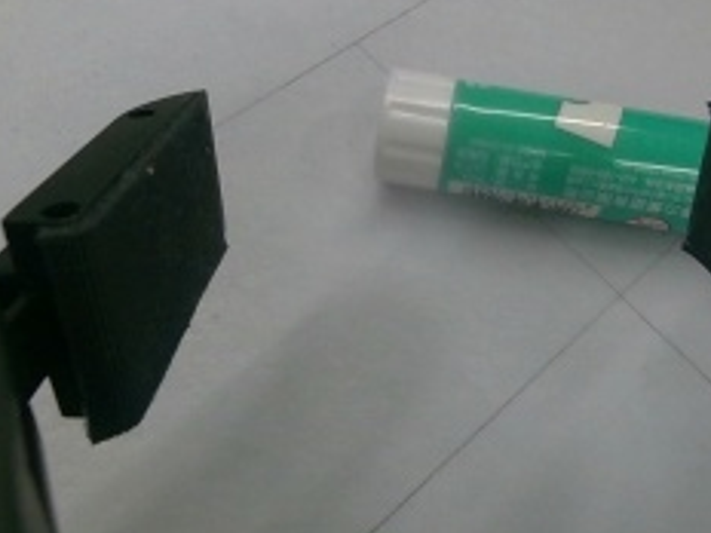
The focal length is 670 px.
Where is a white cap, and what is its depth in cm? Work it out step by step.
Position in the image: (421, 93)
Edge pixels: (404, 182), (422, 73)
Apparent span = √((422 - 404)² + (182 - 73)²) = 110 px
True span ≈ 2.4 cm
Depth = focal length × true span / apparent span = 670 × 2.4 / 110 = 14.6 cm
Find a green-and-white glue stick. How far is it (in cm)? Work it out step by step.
Position in the image: (574, 157)
Edge pixels: (530, 208), (549, 96)
Apparent span = √((549 - 530)² + (208 - 96)²) = 114 px
True span ≈ 2.4 cm
Depth = focal length × true span / apparent span = 670 × 2.4 / 114 = 14.1 cm
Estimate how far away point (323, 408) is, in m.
0.133
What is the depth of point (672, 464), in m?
0.131
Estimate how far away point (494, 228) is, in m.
0.154
